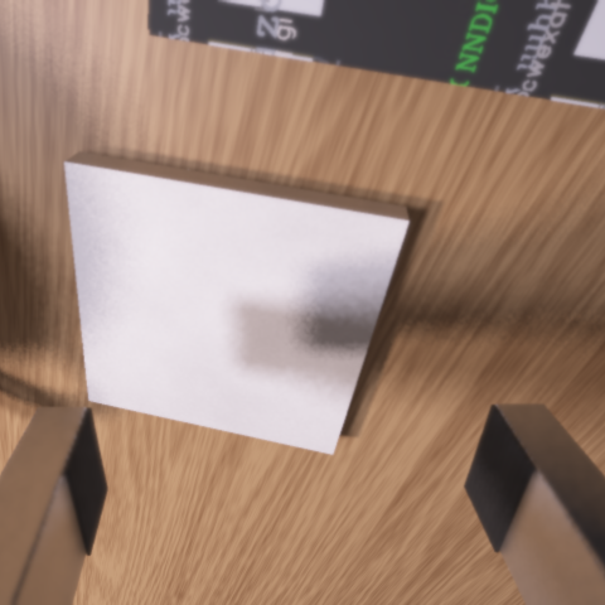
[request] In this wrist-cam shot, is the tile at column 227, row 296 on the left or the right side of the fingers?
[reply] left
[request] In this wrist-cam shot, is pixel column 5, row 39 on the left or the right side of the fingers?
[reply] left
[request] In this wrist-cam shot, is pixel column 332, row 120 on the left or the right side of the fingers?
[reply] right
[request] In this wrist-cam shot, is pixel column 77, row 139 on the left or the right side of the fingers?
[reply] left
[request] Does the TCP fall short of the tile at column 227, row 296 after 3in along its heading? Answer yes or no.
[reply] no
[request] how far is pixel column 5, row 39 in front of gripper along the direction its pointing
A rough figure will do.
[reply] roughly 0.06m
